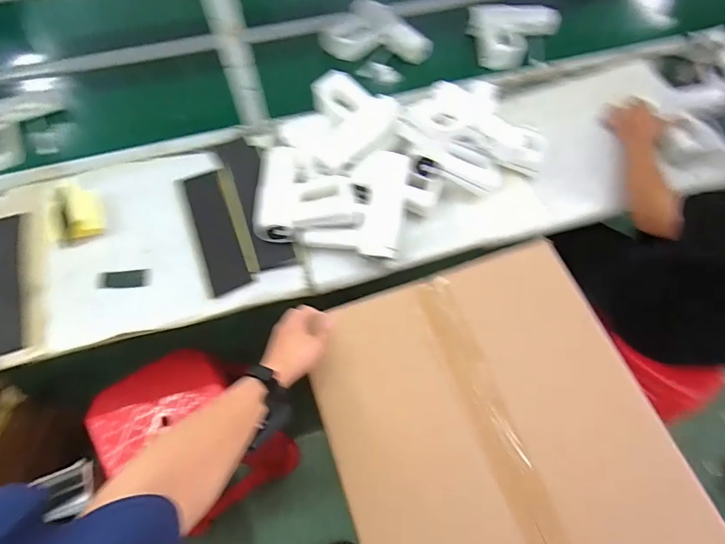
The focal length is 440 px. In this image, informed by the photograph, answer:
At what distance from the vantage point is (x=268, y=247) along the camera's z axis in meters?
0.879

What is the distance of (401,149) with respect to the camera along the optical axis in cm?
92.6

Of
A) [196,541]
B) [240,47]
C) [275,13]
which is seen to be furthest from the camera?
[275,13]

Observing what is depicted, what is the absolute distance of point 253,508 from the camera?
4.113 ft

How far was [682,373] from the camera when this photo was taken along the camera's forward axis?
44.02 inches

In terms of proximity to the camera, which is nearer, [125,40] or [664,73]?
[664,73]

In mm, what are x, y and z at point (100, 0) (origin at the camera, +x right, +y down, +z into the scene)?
(-990, -1025, 1663)

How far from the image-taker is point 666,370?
1.147 metres

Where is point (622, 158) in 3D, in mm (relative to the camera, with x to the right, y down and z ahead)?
(560, -245, 945)

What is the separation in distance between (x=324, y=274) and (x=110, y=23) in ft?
5.249

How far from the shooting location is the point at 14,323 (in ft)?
2.898

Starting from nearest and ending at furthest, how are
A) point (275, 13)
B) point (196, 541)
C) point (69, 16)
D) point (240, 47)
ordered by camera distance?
1. point (240, 47)
2. point (196, 541)
3. point (275, 13)
4. point (69, 16)

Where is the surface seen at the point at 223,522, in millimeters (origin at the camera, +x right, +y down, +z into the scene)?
(-390, 701, 1232)

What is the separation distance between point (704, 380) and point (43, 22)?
7.867ft

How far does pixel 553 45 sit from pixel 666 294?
1355 mm

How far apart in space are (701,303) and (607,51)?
2.299 ft

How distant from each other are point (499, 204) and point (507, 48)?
487 millimetres

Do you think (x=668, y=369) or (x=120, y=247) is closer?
(x=120, y=247)

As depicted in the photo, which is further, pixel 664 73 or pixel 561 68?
pixel 561 68

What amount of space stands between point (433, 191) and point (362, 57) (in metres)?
0.544

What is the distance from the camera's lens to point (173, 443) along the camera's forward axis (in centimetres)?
42.9

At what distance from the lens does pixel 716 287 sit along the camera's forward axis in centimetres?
101.2

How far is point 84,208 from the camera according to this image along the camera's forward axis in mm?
915
